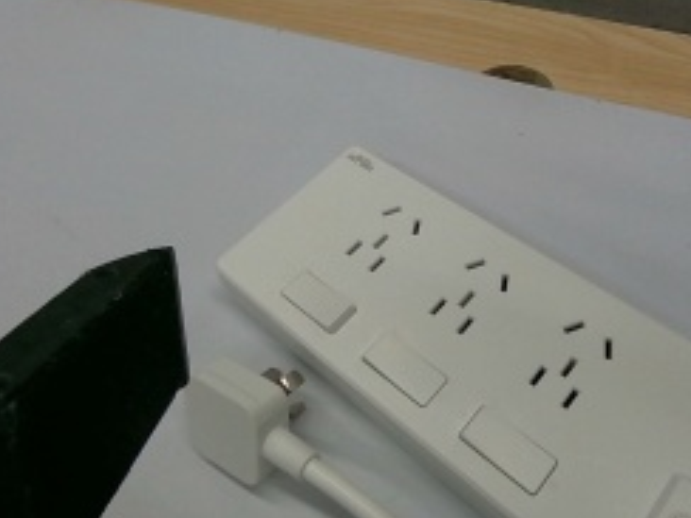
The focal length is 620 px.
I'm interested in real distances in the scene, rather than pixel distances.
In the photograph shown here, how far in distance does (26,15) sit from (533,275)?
1.338 feet

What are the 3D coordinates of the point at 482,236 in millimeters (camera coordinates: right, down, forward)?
(55, -9, 241)

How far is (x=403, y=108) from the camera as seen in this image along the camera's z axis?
0.326 metres

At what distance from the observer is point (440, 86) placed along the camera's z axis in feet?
1.088

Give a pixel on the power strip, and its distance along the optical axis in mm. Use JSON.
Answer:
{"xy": [516, 363], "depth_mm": 209}

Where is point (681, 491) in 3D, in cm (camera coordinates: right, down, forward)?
(9.9, 6.9, 17.6)

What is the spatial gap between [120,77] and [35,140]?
0.062 m

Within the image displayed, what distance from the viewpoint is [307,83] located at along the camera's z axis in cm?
35.2

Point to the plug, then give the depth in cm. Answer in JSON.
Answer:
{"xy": [244, 414], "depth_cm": 20.4}

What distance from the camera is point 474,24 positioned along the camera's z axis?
1.287 ft

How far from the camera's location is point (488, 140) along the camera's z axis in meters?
0.303

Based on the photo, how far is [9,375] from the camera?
2.51 inches

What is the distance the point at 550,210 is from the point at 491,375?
0.099 metres

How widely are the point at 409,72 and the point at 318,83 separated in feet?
0.171

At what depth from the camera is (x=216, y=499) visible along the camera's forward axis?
0.228 m

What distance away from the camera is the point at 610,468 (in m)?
0.185

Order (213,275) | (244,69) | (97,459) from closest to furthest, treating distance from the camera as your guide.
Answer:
(97,459)
(213,275)
(244,69)

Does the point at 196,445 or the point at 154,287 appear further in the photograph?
the point at 196,445

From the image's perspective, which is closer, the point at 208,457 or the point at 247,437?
the point at 247,437
